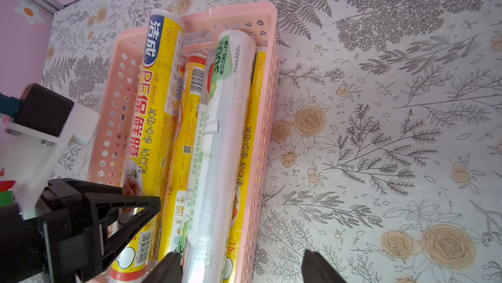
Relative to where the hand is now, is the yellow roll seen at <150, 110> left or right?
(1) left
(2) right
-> (1) left
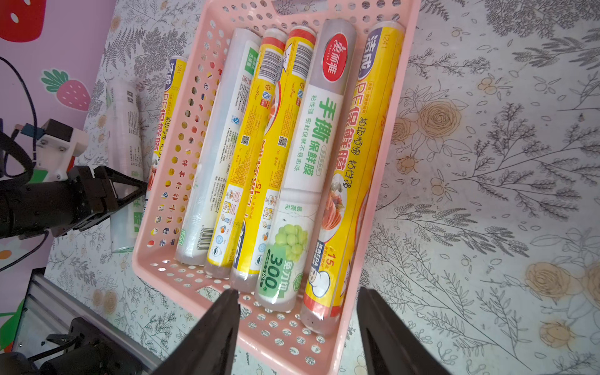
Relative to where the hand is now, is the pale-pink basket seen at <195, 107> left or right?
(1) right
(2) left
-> (2) left
